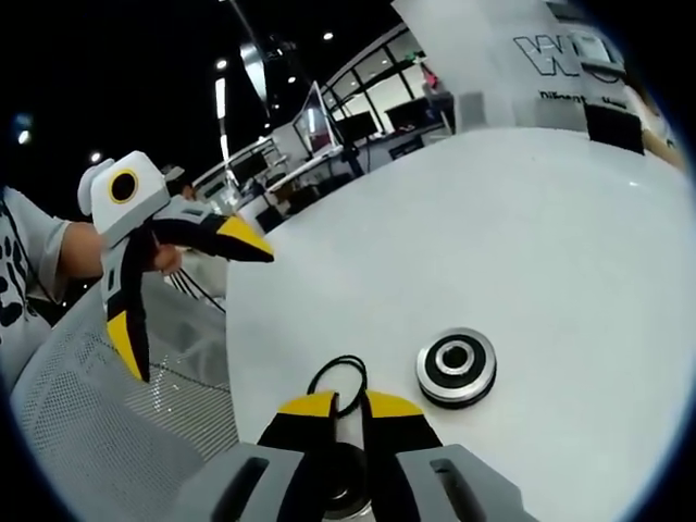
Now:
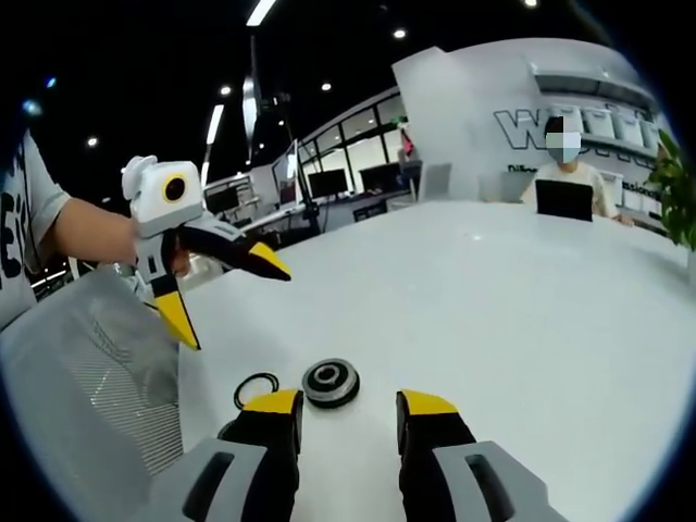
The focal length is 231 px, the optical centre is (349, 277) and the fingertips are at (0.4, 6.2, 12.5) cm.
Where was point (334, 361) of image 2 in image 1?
[456, 335]
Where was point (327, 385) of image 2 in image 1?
[458, 379]
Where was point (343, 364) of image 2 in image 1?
[471, 339]
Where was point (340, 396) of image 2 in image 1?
[476, 392]
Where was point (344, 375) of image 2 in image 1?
[481, 359]
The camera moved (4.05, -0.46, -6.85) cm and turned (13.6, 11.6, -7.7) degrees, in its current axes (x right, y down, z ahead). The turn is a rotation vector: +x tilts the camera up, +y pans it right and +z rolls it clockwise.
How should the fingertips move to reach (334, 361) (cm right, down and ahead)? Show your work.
Same point in image 1: (456, 335)
Lens distortion: too large to triangulate
Depth by eye ≈ 17.6 cm
Right of the camera ≈ -1.2 cm
Down from the camera ≈ 6.8 cm
From the fingertips = (right, down, depth) - fingertips = (-1.2, 6.8, 17.6) - (0.4, 6.2, 12.5) = (-1.6, 0.6, 5.1) cm
If I closed now, would that point be between the fingertips? no
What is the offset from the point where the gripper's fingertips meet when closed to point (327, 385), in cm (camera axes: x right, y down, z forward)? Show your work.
Same point in image 1: (458, 379)
Lens distortion: too large to triangulate
Depth by eye ≈ 15.3 cm
Right of the camera ≈ -1.6 cm
Down from the camera ≈ 7.8 cm
From the fingertips = (right, down, depth) - fingertips = (-1.6, 7.8, 15.3) - (0.4, 6.2, 12.5) = (-2.0, 1.6, 2.8) cm
If I closed now, would that point be between the fingertips? no
